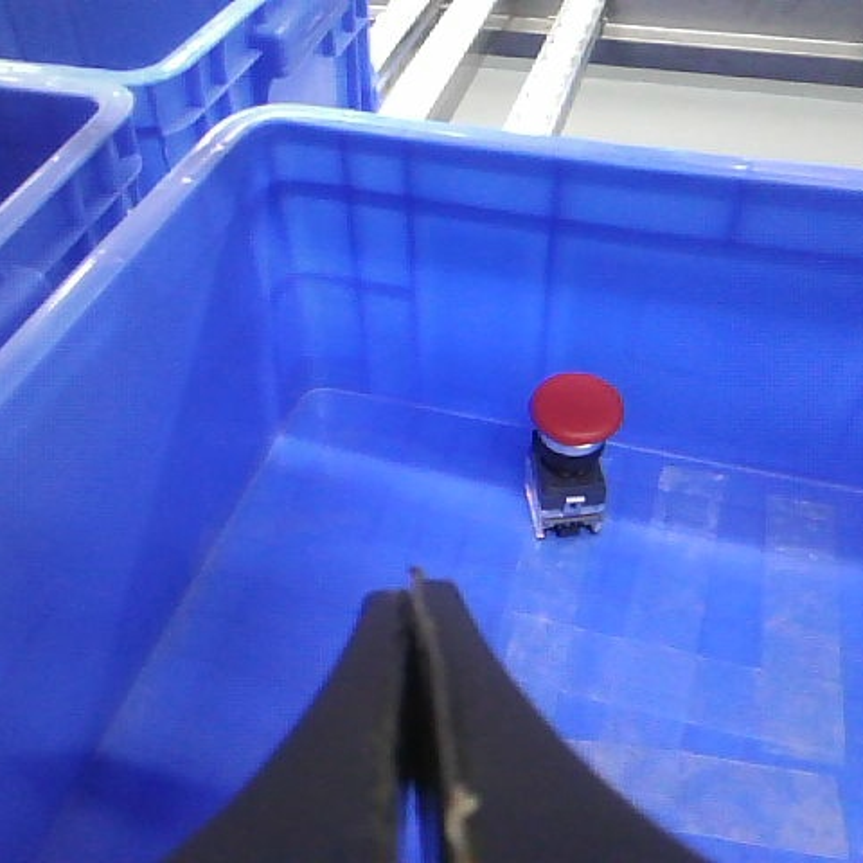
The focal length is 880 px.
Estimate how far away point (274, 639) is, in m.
0.365
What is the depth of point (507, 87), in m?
0.876
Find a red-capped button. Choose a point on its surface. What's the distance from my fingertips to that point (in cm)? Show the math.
Where the fingertips would meet: at (413, 652), depth: about 11.7 cm
Red-capped button: at (578, 409), depth: about 35.0 cm
Forward = object depth - fingertip depth = 35.0 - 11.7 = 23.3 cm
Right of the fingertips: about 6.7 cm
Down from the fingertips: about -3.3 cm
Total distance = sqrt(forward^2 + right^2 + down^2) = sqrt(23.3^2 + 6.7^2 + (-3.3)^2) = 24.5 cm
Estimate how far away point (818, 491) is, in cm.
40.0
